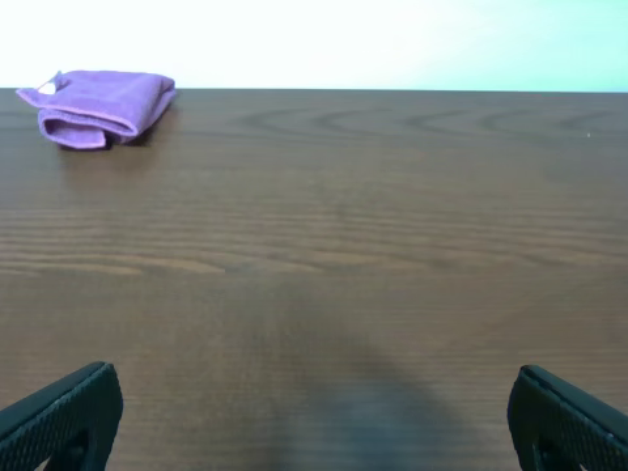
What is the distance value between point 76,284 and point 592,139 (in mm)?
565

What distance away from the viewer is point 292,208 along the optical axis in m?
0.386

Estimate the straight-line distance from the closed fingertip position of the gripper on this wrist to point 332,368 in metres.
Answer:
0.175

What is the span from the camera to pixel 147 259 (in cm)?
33.0

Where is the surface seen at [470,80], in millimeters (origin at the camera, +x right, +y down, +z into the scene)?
(226, -224, 613)

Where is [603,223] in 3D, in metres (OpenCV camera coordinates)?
(0.262, -0.011, 0.382)

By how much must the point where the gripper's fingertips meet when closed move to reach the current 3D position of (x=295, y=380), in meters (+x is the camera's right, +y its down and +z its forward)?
(-0.010, 0.054, 0.162)

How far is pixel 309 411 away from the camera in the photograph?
0.242 meters

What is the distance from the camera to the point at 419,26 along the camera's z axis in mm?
570

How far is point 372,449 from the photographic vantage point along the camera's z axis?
0.227 meters

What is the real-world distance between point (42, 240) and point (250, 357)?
21.1 centimetres

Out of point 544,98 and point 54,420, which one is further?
point 544,98

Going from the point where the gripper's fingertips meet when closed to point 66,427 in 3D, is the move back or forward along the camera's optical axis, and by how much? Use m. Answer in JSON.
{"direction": "back", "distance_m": 0.020}

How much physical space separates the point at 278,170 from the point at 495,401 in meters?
0.285

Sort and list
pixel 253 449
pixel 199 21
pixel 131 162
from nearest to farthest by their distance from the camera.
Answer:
pixel 253 449, pixel 131 162, pixel 199 21

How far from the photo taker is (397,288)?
315 mm

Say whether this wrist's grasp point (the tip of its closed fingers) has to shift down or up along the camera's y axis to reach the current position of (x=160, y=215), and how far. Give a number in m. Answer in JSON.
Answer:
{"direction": "up", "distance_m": 0.052}

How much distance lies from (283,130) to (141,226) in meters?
0.211

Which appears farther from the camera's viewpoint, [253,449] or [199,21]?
[199,21]

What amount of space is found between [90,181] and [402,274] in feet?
1.007

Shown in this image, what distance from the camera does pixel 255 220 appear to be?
371mm

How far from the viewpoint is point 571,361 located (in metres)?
0.271

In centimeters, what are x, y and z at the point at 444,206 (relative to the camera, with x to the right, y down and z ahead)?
(12.1, -2.7, 39.4)

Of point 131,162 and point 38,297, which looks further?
point 131,162

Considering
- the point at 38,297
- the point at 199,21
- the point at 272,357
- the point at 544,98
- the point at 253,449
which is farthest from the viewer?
the point at 544,98

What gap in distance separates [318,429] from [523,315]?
16.8 cm

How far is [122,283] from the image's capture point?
12.23 inches
